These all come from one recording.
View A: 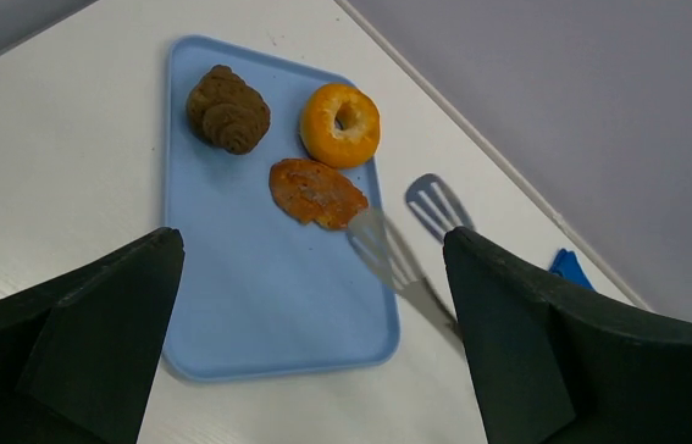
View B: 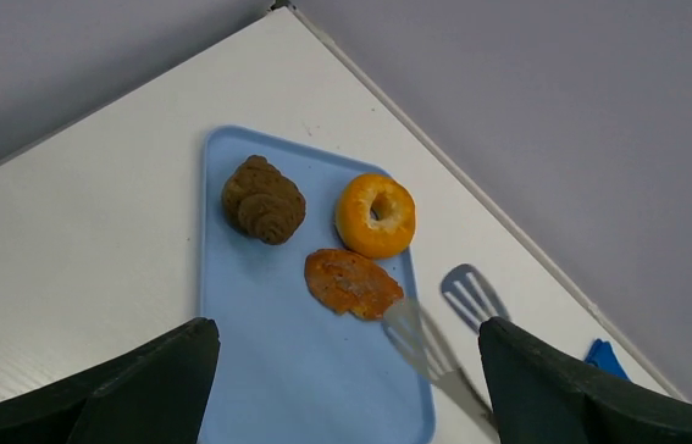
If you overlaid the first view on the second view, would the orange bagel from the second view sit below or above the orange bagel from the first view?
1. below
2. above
1
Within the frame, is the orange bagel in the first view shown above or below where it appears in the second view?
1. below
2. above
2
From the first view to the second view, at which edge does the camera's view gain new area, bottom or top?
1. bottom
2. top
2
